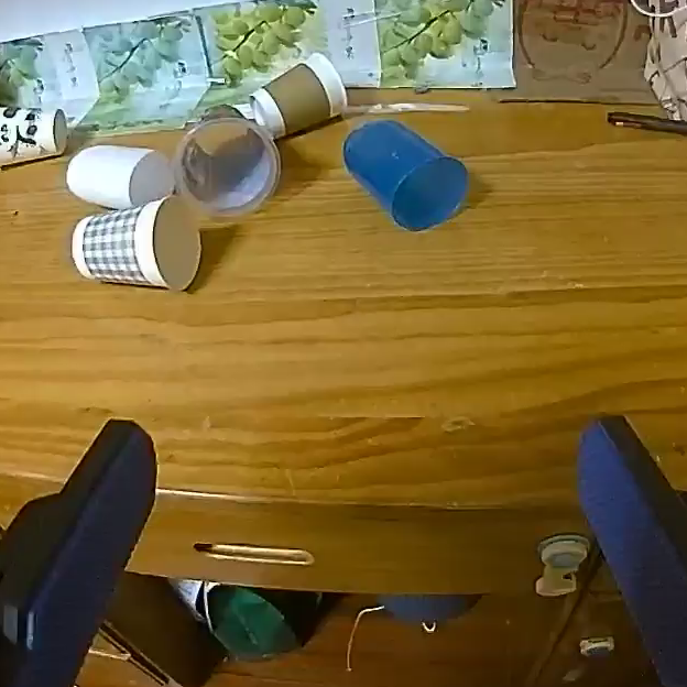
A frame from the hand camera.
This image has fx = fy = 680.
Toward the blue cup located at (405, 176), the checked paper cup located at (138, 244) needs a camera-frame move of 19.0 cm to the right, 5.0 cm up and 3.8 cm forward.
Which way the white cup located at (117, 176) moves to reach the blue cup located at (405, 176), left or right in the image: right.
